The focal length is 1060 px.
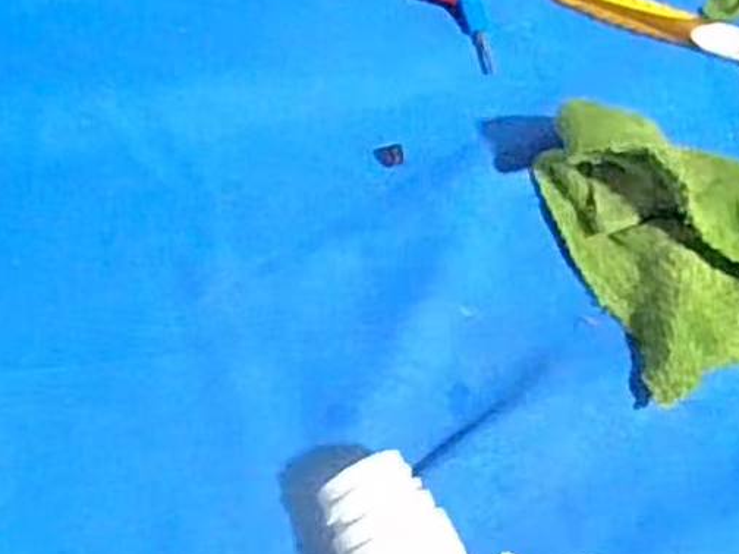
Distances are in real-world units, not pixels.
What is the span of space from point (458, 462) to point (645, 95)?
0.158m

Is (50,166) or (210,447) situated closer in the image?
(210,447)

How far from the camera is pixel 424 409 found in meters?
0.354

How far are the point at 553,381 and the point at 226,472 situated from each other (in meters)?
0.111

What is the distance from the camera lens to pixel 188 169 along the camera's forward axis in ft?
1.300

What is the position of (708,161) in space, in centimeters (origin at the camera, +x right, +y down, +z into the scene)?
(11.9, -4.0, 36.3)

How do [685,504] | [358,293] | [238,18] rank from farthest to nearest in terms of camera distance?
1. [238,18]
2. [358,293]
3. [685,504]

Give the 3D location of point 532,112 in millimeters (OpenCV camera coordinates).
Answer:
(62, -62, 394)

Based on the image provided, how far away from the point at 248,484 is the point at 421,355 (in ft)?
0.231

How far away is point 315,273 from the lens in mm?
377

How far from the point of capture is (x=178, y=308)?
376mm

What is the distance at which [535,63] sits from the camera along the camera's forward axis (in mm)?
403

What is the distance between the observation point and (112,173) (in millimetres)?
400

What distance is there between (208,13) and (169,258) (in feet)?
0.348

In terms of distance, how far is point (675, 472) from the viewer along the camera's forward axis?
1.112 ft

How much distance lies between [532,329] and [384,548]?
3.72 inches

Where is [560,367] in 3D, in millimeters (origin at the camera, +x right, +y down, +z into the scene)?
(65, 30, 355)

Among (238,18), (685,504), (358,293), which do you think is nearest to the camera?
(685,504)

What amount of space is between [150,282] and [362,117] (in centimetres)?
9.8

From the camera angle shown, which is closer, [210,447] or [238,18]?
[210,447]

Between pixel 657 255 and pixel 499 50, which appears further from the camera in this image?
pixel 499 50

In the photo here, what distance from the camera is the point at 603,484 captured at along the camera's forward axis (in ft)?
1.120

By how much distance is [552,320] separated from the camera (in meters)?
0.362
